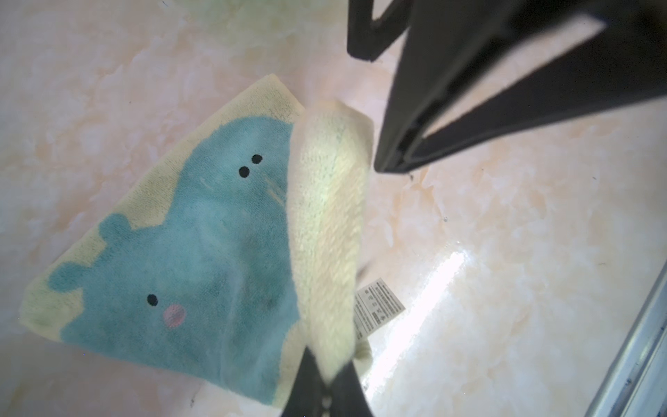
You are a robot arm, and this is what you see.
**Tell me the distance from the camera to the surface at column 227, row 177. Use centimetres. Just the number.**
19.1

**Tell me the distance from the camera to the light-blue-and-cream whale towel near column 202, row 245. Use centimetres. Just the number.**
18.1

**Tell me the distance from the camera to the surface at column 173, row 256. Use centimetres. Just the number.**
18.0

